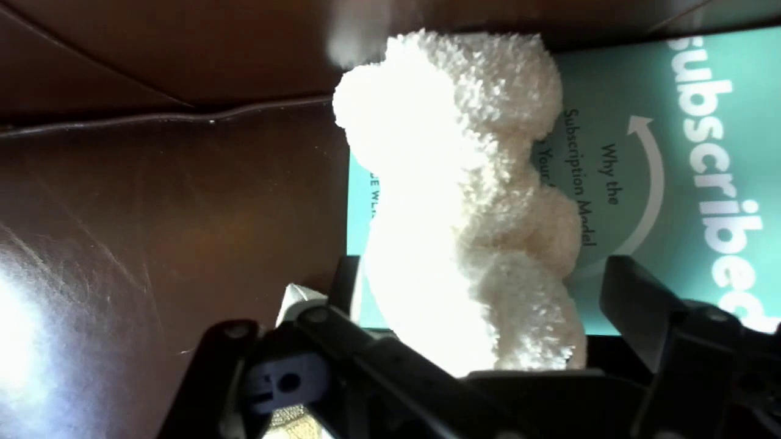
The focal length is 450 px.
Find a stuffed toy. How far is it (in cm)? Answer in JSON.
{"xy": [464, 207], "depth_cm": 18.0}
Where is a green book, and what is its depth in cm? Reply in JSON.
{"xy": [677, 195], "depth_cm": 22.3}
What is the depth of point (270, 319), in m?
0.282
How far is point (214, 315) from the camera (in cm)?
28.5
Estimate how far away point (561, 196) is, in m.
0.206
